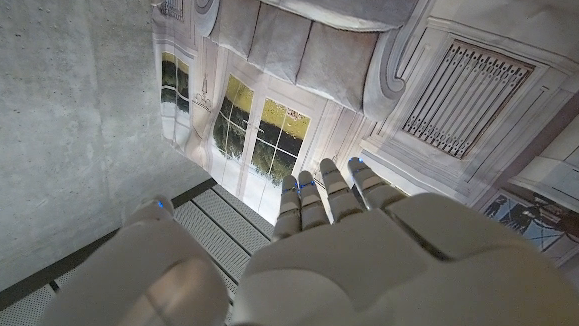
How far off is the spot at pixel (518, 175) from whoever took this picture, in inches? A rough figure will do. 19
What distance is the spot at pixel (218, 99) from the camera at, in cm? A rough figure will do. 83
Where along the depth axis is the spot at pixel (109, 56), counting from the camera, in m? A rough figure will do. 0.81
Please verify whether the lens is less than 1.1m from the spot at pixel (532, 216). Yes.
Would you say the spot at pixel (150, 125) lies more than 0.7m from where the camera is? Yes.
